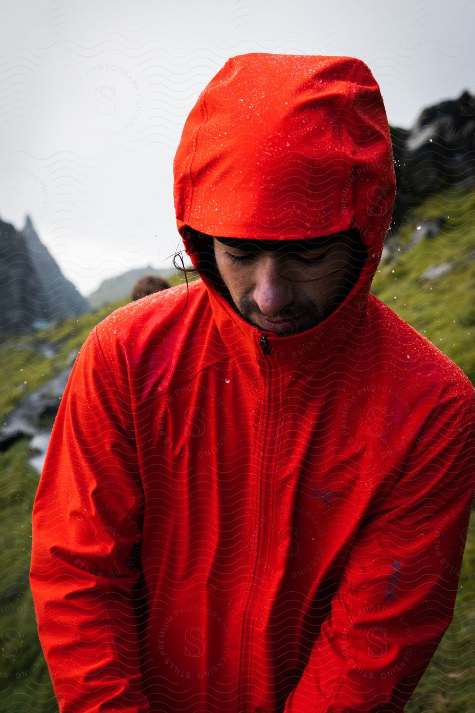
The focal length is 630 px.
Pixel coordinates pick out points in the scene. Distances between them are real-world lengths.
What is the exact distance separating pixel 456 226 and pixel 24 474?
260 centimetres

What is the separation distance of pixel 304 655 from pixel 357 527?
0.31 m

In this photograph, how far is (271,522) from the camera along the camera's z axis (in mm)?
1169

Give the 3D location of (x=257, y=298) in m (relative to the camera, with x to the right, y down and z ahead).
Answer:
(0.03, -0.09, 1.02)

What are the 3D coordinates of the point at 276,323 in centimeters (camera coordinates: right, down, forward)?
(6, -5, 105)

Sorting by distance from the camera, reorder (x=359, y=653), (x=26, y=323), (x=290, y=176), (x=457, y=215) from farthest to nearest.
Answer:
(x=457, y=215)
(x=26, y=323)
(x=359, y=653)
(x=290, y=176)

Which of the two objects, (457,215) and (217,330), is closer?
(217,330)

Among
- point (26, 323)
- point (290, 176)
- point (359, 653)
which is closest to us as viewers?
point (290, 176)

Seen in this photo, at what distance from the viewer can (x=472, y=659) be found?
1.96 m

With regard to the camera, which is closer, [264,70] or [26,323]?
[264,70]

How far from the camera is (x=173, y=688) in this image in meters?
1.22

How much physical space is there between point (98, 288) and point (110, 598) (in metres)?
0.71

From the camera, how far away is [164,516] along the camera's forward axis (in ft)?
3.91

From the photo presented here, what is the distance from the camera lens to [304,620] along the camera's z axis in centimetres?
119

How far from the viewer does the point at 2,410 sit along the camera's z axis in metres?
3.50

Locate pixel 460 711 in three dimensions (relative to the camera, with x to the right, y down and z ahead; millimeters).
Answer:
(664, 1053, 1857)

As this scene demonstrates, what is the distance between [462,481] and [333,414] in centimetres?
26

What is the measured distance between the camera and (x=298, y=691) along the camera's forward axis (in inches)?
45.7

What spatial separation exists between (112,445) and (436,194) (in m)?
3.07

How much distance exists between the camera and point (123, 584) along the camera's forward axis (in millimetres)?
1178

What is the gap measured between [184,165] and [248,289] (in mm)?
230

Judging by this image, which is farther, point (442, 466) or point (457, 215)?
point (457, 215)

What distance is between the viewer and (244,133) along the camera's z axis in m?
0.97
